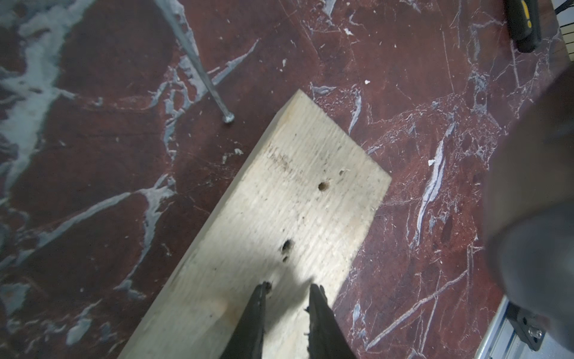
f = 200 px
Robot, is the pale wooden board near x=273, y=207 under 16 millimetres from your finger tips?
A. Yes
B. No

B

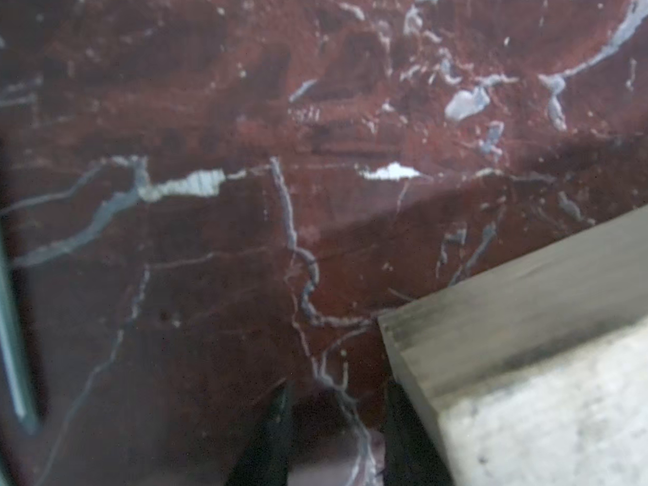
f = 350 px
Robot, is the wooden board near x=580, y=368 under 20 millimetres from your finger tips?
A. No
B. Yes

A

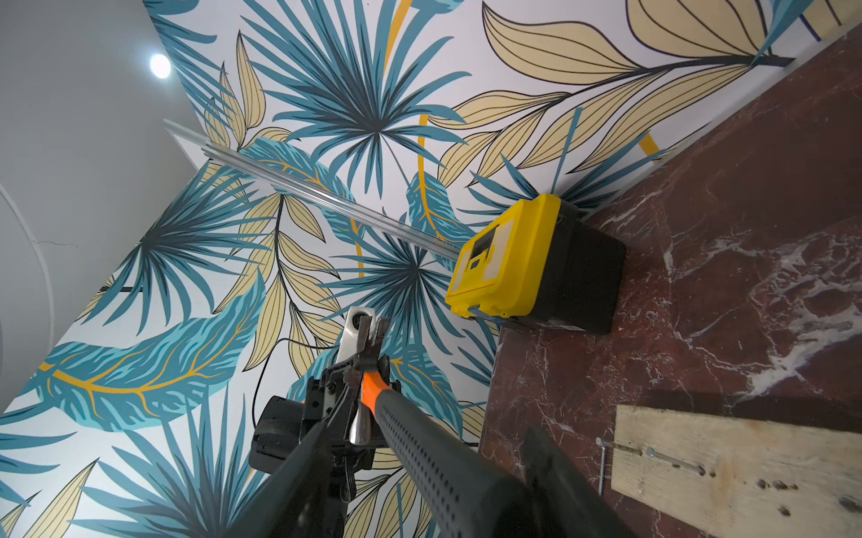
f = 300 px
Robot, is the wooden block near x=782, y=488 under 430 millimetres from your finger tips?
A. No
B. Yes

B

